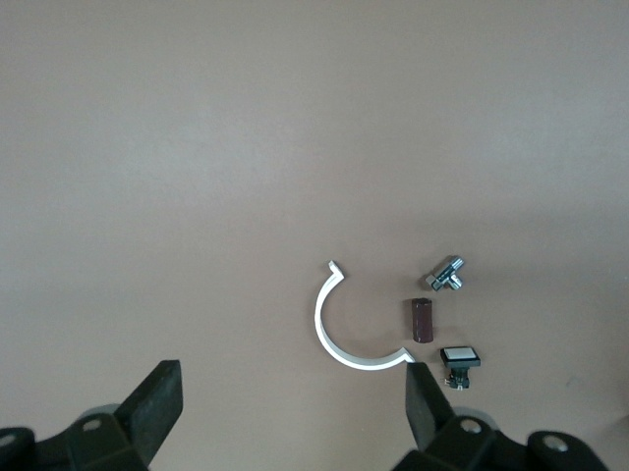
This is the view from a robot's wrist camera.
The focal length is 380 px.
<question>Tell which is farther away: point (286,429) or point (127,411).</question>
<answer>point (286,429)</answer>
